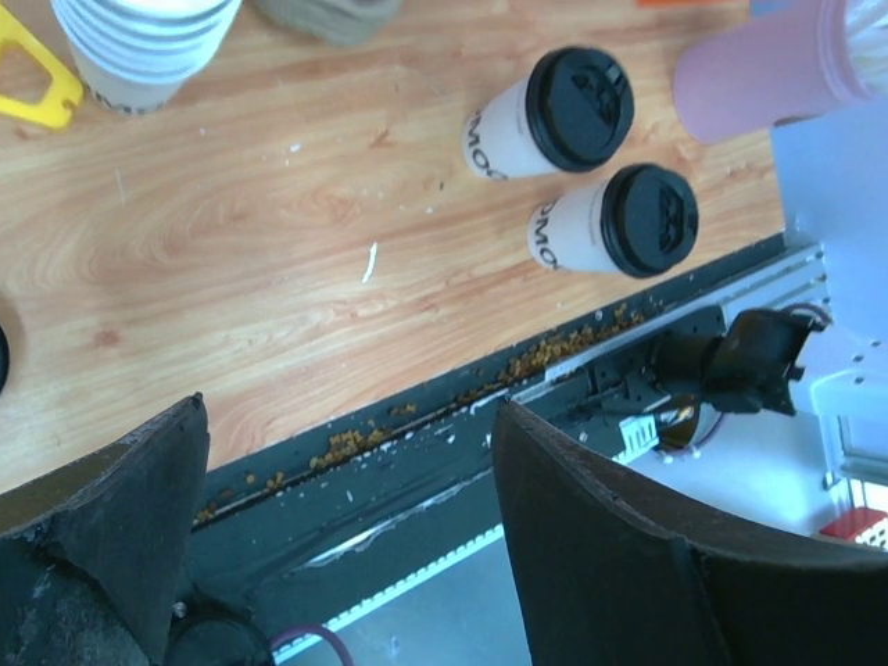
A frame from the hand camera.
(1) In which lateral direction, left or right, does the black lid at (579,83) sit relative to the gripper?
Solution: Right.
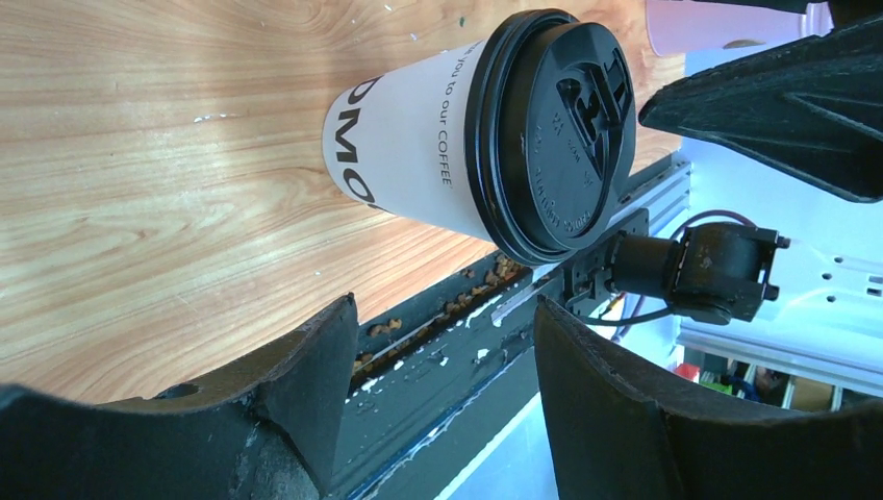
(2) In which lateral direction, left or right, does the black lid sit relative to the gripper?
Solution: Right.
